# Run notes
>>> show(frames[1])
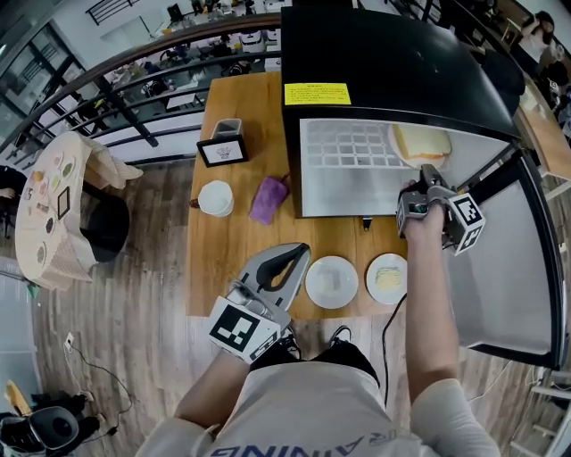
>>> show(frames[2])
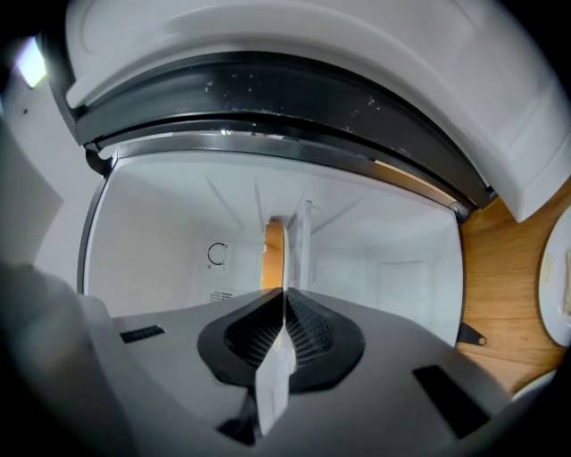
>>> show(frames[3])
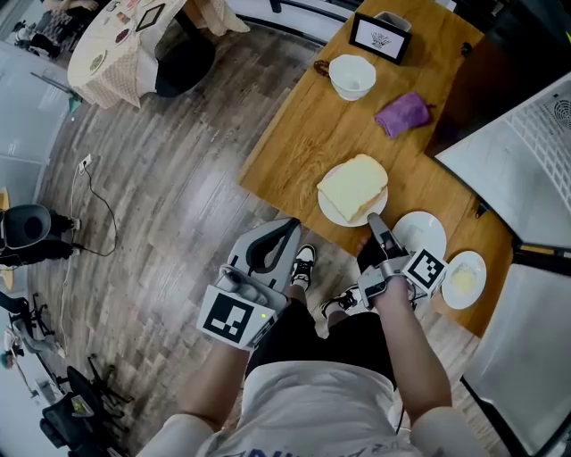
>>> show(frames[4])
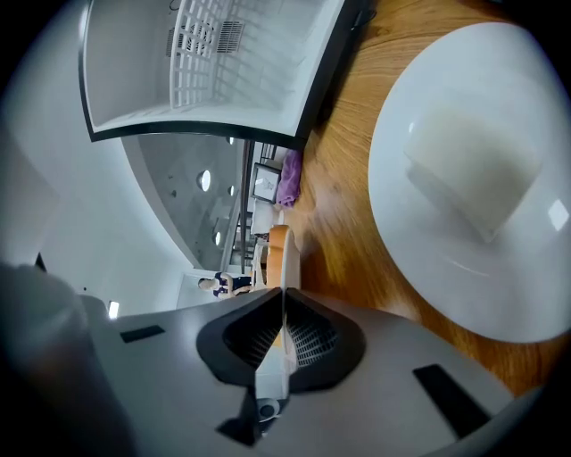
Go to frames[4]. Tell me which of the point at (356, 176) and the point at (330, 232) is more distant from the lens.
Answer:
the point at (330, 232)
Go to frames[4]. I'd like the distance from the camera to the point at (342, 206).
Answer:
roughly 13.9 centimetres
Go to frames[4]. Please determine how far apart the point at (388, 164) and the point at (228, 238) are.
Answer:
roughly 628.3 centimetres
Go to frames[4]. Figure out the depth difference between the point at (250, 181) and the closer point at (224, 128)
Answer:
roughly 105.7 centimetres
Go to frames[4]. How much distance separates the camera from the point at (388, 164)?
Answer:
roughly 7.8 centimetres
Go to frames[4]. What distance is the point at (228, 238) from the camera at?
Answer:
roughly 574.2 centimetres
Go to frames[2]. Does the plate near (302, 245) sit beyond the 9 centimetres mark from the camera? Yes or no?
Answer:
yes
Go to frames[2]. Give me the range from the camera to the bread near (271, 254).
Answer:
roughly 12.8 centimetres
